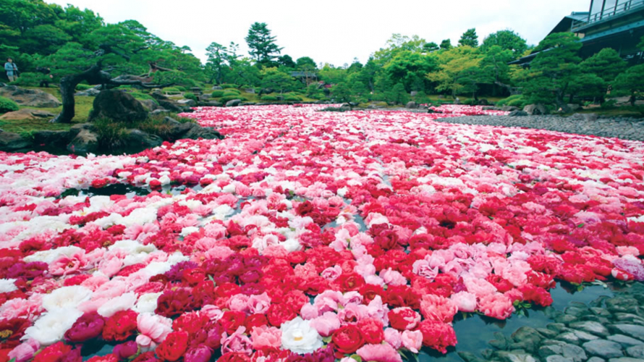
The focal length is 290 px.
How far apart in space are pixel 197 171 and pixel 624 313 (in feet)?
18.0

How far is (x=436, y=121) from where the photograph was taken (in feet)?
47.1

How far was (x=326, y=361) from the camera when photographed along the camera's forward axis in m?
1.51

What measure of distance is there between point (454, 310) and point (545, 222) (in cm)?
198

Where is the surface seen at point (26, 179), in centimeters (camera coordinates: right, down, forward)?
(-472, -3, 461)

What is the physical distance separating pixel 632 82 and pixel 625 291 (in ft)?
52.8

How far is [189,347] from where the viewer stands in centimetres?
166

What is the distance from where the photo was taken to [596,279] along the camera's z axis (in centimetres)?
238

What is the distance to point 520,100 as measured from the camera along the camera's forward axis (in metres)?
21.7

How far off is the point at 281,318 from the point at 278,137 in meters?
7.92

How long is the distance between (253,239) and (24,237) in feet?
7.50

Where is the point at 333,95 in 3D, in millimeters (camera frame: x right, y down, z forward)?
(1093, -8358, 28156)

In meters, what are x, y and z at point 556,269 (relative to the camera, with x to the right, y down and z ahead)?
(1.92, 0.73, 2.36)

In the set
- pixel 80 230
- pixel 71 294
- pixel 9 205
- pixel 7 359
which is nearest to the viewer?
pixel 7 359

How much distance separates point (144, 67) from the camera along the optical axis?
14609 millimetres

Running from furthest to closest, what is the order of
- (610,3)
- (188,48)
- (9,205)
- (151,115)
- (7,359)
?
(188,48) → (610,3) → (151,115) → (9,205) → (7,359)

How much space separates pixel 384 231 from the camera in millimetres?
2939

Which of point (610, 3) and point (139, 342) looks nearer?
point (139, 342)

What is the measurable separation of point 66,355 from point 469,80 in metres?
35.7

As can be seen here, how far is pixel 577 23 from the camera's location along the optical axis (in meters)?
27.1

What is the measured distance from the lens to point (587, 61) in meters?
15.9

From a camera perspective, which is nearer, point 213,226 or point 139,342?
point 139,342

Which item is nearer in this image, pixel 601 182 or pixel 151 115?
pixel 601 182
